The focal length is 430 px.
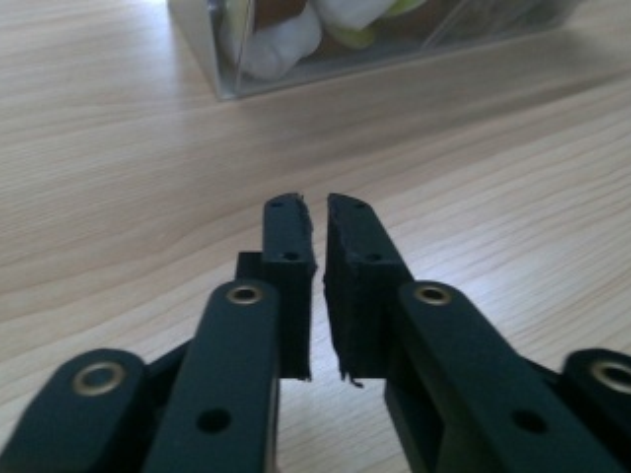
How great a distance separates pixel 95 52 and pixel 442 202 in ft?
0.739

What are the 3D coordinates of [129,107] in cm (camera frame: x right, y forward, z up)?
(-10.2, 22.8, 7.1)

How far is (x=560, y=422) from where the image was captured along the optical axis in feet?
0.168

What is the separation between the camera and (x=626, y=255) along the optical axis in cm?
19.8

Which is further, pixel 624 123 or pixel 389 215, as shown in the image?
pixel 624 123

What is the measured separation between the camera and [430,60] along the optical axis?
0.278m

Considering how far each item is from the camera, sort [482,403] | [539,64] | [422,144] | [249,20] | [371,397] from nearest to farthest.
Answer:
[482,403], [371,397], [249,20], [422,144], [539,64]

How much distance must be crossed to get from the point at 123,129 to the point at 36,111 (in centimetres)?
5.1

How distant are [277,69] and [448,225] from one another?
12.2 cm

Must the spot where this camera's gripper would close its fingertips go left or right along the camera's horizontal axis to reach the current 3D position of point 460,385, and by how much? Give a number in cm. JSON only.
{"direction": "right", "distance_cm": 2.2}

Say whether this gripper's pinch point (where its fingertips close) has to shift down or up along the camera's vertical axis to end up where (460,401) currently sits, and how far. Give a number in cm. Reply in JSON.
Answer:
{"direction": "down", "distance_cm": 2.5}

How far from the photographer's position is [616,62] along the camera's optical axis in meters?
0.294

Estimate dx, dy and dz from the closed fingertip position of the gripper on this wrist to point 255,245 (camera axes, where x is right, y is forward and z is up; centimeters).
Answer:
(-2.3, 7.5, -0.8)

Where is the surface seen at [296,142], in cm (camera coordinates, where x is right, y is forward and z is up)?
(-1.0, 22.2, 4.9)

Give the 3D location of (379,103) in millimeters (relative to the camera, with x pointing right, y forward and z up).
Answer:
(36, 248, 76)

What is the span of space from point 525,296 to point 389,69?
0.160 meters

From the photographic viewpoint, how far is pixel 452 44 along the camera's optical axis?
0.911 ft

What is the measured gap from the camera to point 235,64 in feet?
0.709

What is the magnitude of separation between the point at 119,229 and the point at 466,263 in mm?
150

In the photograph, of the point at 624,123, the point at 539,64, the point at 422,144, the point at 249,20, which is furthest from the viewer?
the point at 539,64

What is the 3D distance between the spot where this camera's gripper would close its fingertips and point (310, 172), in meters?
0.106

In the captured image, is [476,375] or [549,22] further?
[549,22]

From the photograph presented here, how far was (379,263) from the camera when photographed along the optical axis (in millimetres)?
84

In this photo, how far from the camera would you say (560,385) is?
0.208ft

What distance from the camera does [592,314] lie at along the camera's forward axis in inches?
7.01

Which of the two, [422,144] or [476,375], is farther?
[422,144]

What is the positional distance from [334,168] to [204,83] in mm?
98
